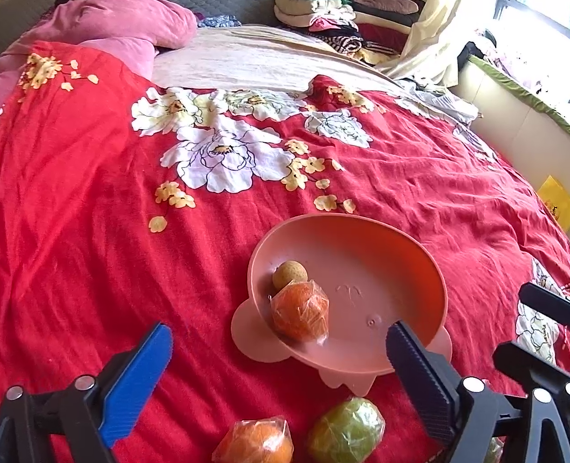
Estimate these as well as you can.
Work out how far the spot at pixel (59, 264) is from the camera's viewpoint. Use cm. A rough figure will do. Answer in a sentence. Relative to the camera, the spot at pixel (59, 264) sits at a depth of 18 cm.
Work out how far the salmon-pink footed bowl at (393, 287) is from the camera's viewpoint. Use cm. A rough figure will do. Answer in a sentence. Relative to the camera, the salmon-pink footed bowl at (393, 287) sits at a depth of 22 cm.
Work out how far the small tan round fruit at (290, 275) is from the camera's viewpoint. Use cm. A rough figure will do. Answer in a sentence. Relative to the camera, the small tan round fruit at (290, 275) sits at a depth of 20 cm.
